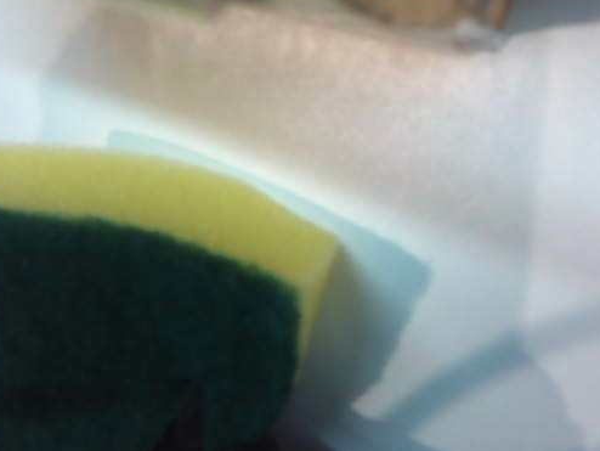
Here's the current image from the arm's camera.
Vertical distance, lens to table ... 7.3 cm
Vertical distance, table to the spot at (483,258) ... 0.0 cm
